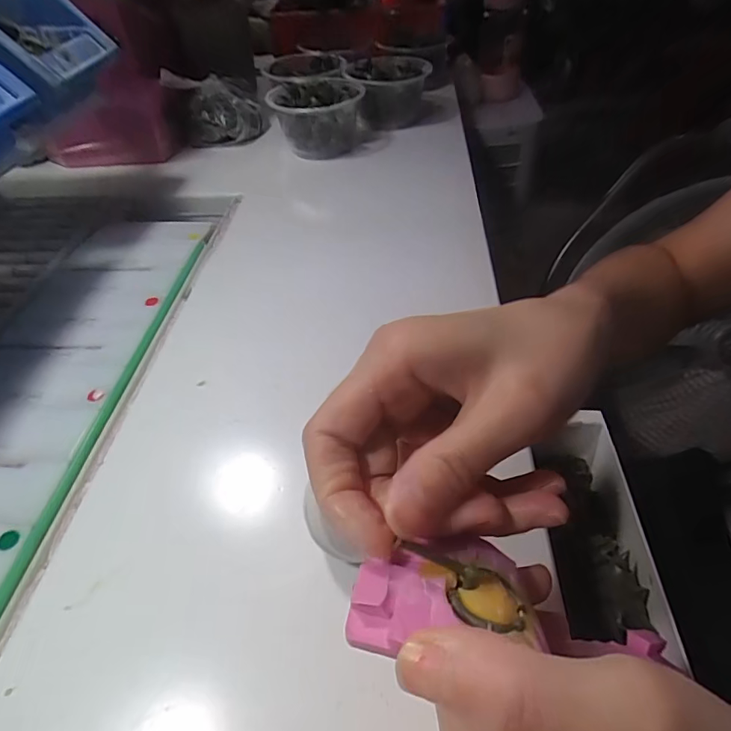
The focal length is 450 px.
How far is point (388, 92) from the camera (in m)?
0.575
